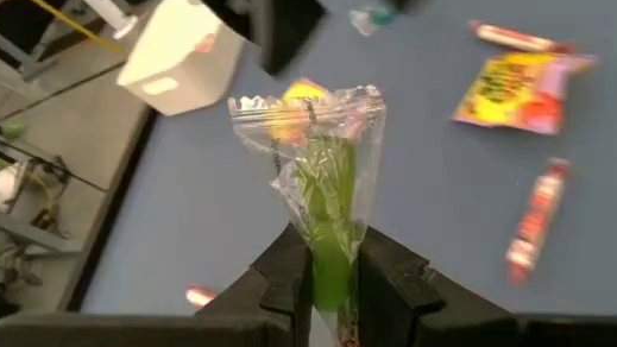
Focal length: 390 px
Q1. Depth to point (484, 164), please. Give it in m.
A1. 0.291 m.

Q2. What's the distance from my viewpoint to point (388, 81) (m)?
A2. 0.386 m.

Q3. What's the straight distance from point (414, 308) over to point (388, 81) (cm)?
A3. 34.9 cm.

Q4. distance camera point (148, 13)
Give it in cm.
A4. 356.8 cm.

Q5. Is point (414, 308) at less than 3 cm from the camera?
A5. No.

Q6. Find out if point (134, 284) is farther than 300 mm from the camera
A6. Yes.

